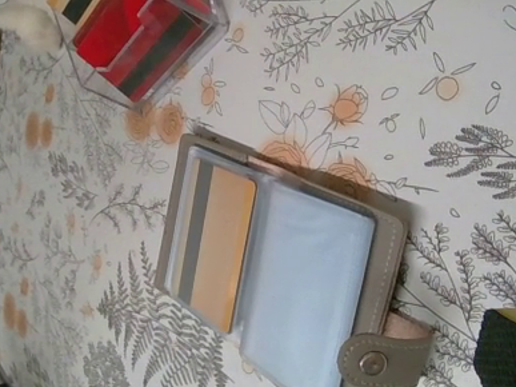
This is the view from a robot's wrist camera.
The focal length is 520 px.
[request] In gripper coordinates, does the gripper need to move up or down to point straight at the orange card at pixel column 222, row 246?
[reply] Down
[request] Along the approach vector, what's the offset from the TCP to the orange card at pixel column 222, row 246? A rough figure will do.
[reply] Around 17 centimeters
